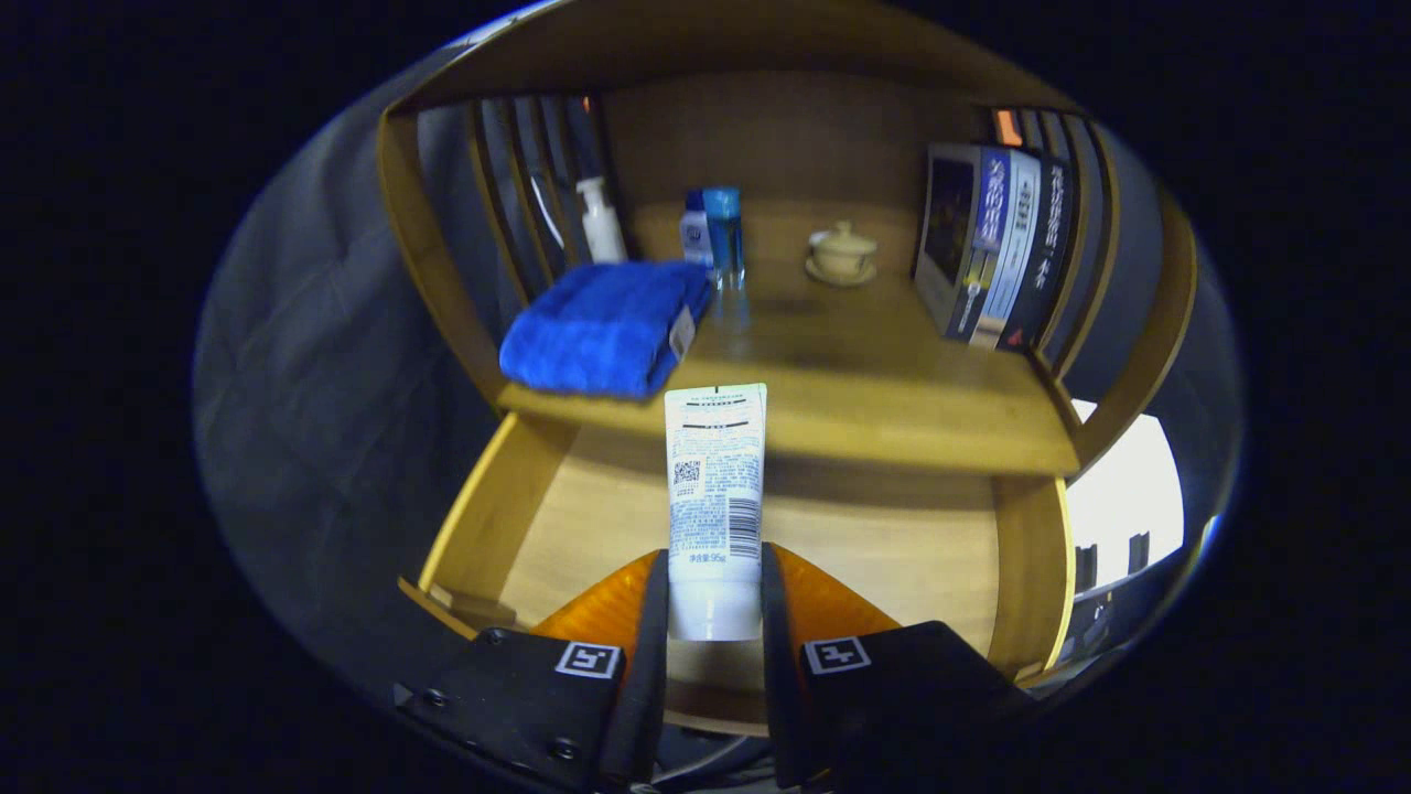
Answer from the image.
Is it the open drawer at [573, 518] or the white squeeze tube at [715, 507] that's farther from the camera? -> open drawer
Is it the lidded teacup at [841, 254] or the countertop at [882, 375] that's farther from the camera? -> lidded teacup
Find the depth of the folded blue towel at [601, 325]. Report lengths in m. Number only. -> 0.284
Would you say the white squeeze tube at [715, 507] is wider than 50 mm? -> No.
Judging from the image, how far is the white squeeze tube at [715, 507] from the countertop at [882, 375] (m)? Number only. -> 0.223
